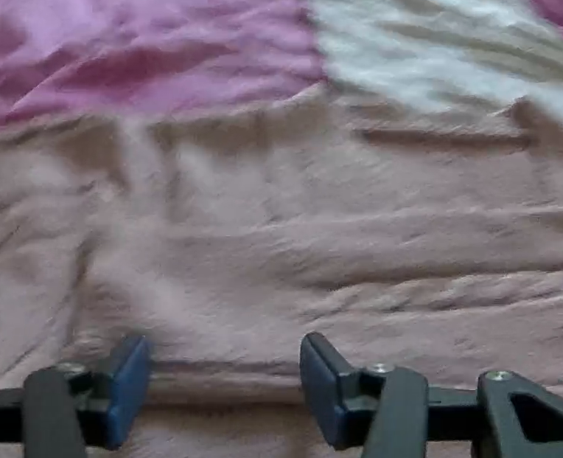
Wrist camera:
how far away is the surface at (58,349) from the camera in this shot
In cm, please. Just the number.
16.5
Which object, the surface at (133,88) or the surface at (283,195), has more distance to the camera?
surface at (133,88)
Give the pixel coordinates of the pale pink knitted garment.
(216,230)
